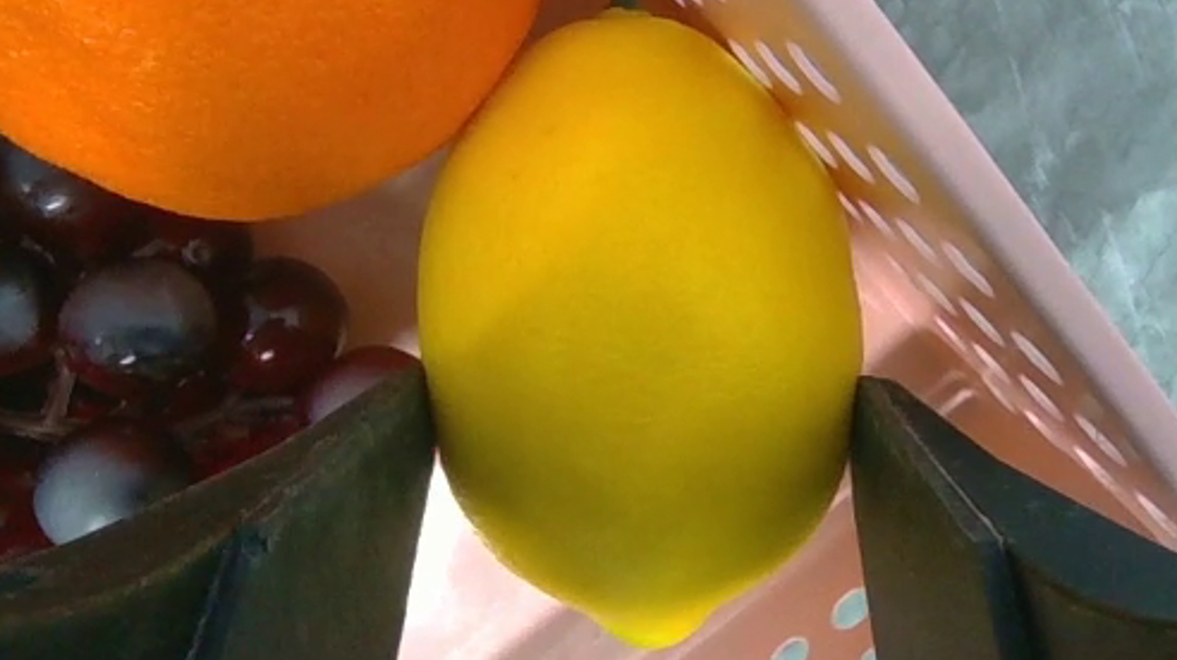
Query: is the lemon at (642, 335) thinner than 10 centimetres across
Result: Yes
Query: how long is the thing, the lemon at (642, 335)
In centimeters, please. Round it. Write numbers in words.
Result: Eight centimetres
